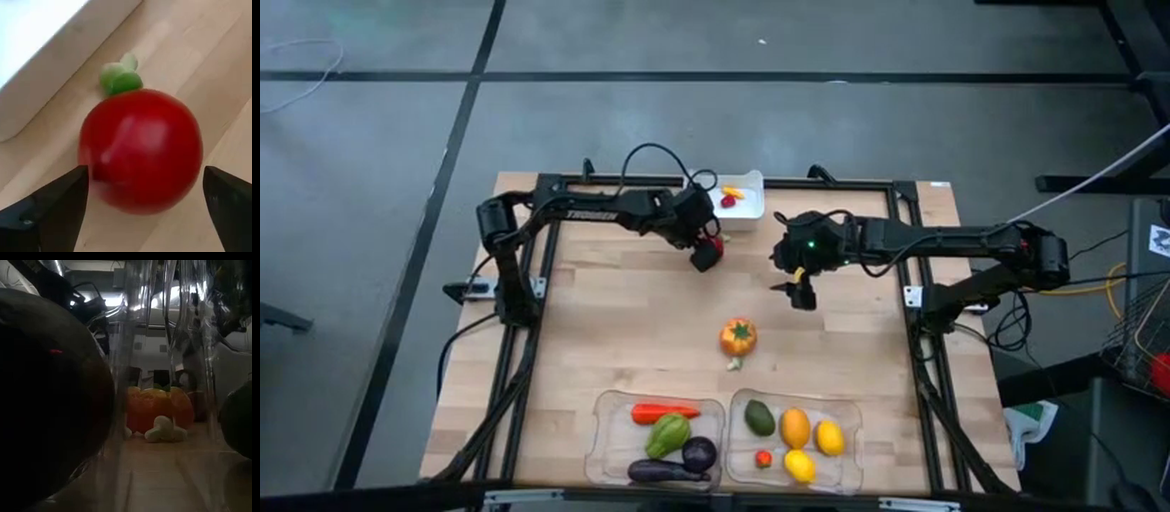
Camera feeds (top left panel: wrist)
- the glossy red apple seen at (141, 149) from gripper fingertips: 1.4 centimetres
